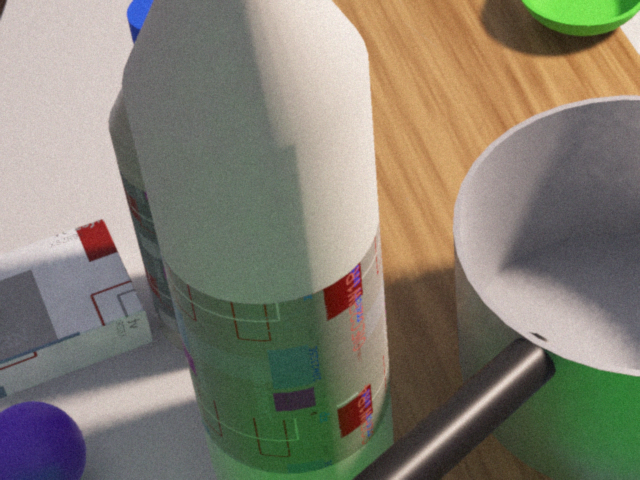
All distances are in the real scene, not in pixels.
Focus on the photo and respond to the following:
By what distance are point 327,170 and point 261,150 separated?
3.0 centimetres

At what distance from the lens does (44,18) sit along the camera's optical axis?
902mm

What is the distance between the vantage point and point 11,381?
686 mm

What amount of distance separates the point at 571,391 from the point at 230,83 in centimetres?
21.7

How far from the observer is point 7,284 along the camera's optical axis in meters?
0.709

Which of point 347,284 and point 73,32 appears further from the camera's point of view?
point 73,32

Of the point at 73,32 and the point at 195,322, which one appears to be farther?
the point at 73,32

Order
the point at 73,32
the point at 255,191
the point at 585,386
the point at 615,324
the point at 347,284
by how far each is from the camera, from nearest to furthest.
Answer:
the point at 255,191, the point at 347,284, the point at 585,386, the point at 615,324, the point at 73,32

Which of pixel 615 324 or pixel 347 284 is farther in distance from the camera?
pixel 615 324

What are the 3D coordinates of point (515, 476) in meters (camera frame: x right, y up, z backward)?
(0.090, -0.109, -0.637)

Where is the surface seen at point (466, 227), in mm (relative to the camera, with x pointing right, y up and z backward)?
(69, 6, -647)

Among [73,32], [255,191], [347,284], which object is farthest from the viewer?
[73,32]

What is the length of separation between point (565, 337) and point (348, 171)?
23.6 centimetres

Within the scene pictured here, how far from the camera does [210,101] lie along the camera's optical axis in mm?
455

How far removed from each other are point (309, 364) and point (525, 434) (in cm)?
13.0

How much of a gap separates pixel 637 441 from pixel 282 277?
0.609ft

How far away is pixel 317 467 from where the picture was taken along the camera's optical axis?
0.599 meters

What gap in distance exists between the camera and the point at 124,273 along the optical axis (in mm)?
708

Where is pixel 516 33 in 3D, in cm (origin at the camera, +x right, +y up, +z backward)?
(12.2, 12.8, -85.3)

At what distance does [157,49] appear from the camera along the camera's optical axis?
1.514 feet

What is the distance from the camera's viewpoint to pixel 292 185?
47.5cm

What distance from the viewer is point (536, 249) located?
2.381ft

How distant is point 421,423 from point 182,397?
0.184 meters
